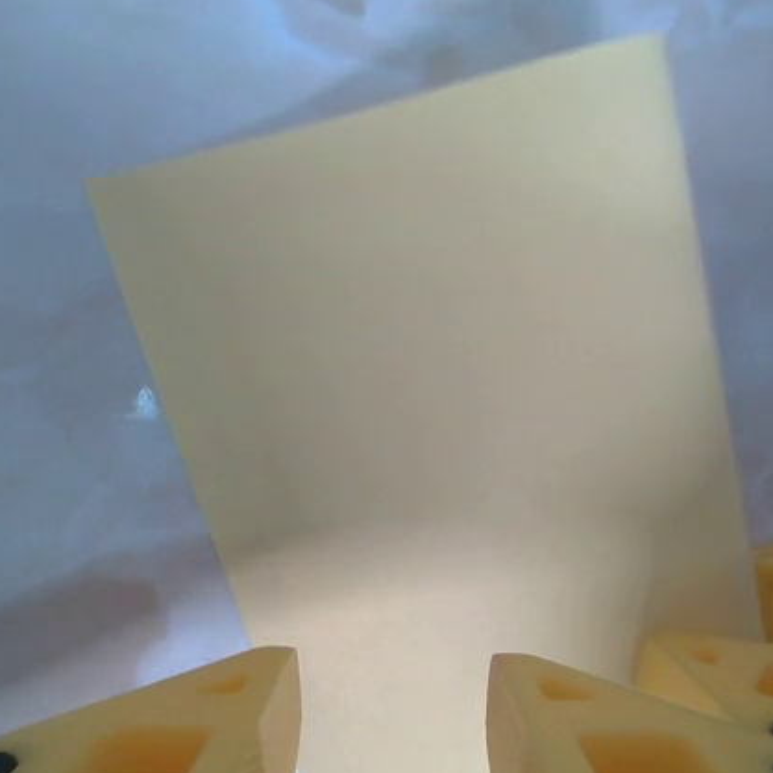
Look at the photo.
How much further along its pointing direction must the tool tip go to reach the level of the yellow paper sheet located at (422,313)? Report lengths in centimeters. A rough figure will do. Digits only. 5
